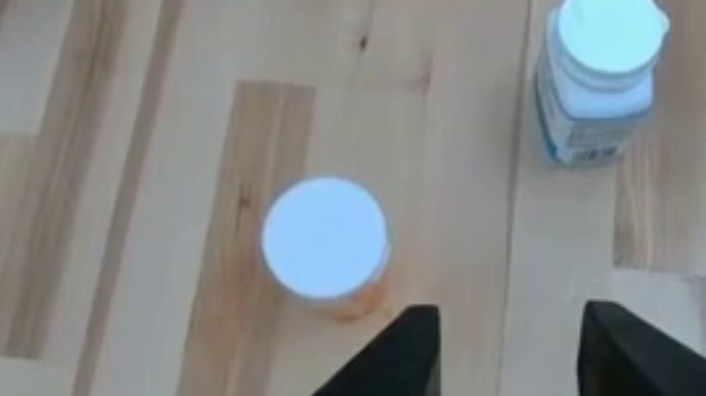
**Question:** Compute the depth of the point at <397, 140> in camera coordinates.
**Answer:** It's 39.0 cm away.

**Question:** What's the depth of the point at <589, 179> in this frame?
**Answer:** That's 37.5 cm.

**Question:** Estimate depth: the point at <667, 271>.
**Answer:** Roughly 35.8 cm.

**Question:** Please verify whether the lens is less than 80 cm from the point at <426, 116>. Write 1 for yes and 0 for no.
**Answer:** 1

